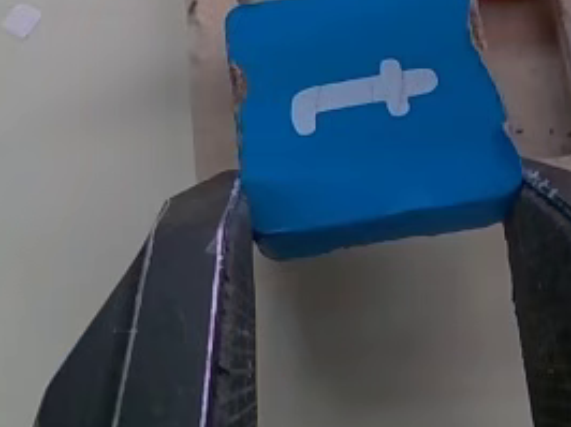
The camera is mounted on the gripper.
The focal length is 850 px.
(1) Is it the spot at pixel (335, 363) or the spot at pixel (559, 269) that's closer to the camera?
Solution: the spot at pixel (559, 269)
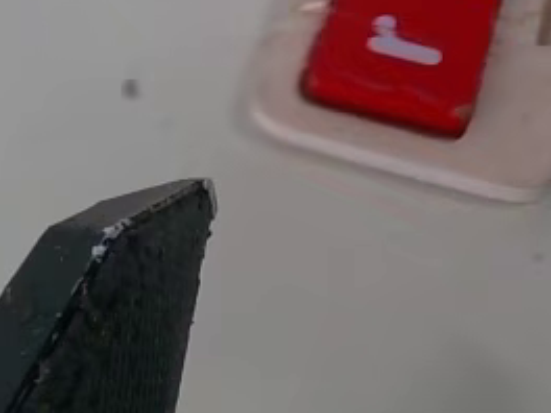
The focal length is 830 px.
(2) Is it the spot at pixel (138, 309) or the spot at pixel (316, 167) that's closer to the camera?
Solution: the spot at pixel (138, 309)
